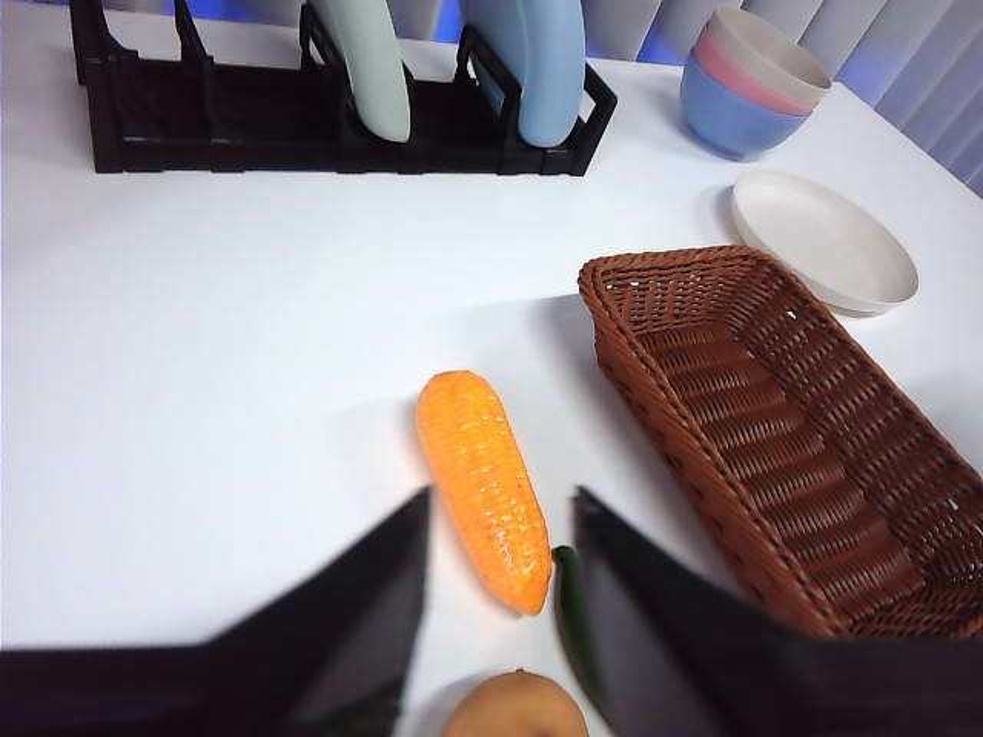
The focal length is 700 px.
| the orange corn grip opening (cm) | 4.3 |
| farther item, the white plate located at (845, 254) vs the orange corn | white plate |
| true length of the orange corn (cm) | 13.2 |
